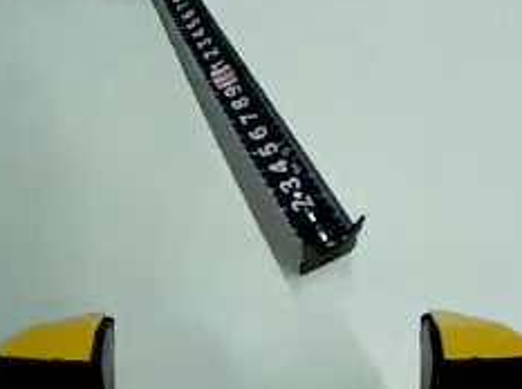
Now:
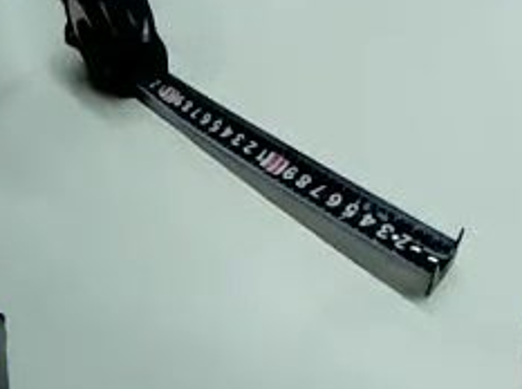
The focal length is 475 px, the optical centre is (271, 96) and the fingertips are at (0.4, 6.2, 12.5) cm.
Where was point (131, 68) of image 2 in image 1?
out of view
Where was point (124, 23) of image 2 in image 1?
out of view
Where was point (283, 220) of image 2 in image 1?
[205, 133]
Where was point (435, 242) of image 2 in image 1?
[334, 219]
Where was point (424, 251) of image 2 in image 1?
[318, 224]
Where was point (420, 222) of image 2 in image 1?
[328, 190]
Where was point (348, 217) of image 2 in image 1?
[260, 156]
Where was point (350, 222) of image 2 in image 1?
[259, 162]
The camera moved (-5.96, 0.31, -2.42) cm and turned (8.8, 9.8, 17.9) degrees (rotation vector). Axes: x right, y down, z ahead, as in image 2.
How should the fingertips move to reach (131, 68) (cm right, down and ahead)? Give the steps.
Same point in image 1: out of view, so can't triangulate
Depth by eye: about 31.6 cm
Right of the camera: about -9.7 cm
Down from the camera: about -1.9 cm
From the fingertips = (right, down, depth) - fingertips = (-9.7, -1.9, 31.6) - (0.4, 6.2, 12.5) = (-10.1, -8.1, 19.1) cm
Between the fingers? no
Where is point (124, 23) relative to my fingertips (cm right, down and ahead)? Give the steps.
Same point in image 1: out of view, so can't triangulate
Depth by eye: about 30.5 cm
Right of the camera: about -9.9 cm
Down from the camera: about -4.9 cm
From the fingertips = (right, down, depth) - fingertips = (-9.9, -4.9, 30.5) - (0.4, 6.2, 12.5) = (-10.3, -11.1, 18.0) cm
Between the fingers? no
